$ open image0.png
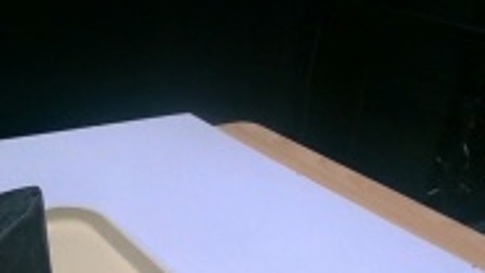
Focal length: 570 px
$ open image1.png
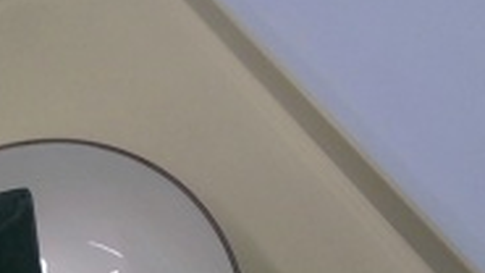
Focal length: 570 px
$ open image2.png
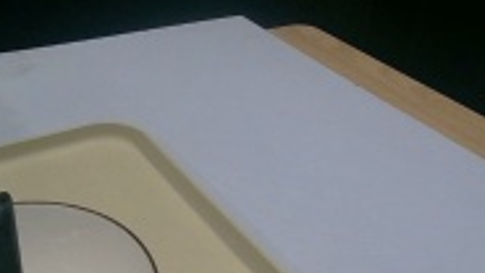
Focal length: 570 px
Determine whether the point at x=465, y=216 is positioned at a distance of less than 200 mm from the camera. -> no
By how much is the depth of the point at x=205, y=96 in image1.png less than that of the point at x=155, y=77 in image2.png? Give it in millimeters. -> 262 mm
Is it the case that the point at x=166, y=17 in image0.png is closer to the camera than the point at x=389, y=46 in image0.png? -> yes
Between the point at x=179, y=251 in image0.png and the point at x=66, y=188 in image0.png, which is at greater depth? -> the point at x=66, y=188 in image0.png
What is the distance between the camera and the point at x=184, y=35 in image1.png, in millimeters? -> 286 mm
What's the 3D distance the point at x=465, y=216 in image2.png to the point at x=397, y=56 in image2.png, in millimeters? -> 1451 mm
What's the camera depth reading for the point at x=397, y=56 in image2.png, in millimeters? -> 1768 mm
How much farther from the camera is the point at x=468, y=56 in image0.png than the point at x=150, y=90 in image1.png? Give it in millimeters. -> 1516 mm
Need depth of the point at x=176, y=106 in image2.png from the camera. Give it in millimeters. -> 486 mm
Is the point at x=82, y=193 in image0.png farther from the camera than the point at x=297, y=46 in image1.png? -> yes
